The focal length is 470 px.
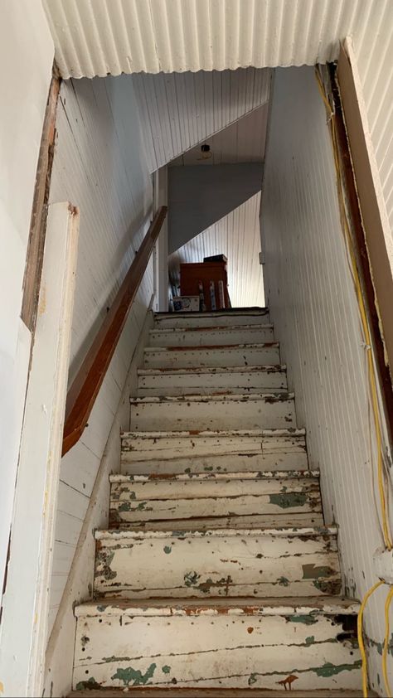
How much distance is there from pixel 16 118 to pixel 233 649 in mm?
1384

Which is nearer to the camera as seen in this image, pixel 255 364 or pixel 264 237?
pixel 255 364

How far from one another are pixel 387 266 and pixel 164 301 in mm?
3789

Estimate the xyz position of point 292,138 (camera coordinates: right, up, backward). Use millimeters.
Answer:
(429, 946, -2125)

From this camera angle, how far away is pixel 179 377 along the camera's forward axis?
252cm

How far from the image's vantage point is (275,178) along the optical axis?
2.75m

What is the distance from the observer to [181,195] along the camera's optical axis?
5762 mm

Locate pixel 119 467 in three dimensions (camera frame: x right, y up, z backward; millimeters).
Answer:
(-320, -493, -1979)

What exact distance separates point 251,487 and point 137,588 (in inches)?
21.3

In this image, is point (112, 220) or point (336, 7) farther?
point (112, 220)

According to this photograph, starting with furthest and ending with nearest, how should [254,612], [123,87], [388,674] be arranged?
[123,87]
[254,612]
[388,674]

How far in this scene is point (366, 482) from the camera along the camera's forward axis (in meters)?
1.19

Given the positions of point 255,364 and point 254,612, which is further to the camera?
point 255,364

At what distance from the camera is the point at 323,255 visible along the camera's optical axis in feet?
5.16

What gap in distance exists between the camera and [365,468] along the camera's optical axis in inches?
46.9

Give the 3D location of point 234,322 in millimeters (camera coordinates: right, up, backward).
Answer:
(258, 179, -3246)

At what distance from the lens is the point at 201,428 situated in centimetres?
219

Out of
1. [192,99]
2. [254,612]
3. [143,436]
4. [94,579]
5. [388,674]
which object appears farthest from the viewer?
[192,99]

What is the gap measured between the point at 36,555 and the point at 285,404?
1.55 meters

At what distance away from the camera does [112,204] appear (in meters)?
2.14

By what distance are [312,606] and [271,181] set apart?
242 centimetres

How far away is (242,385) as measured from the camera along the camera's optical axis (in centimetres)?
246

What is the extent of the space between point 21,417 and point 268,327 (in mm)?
2219
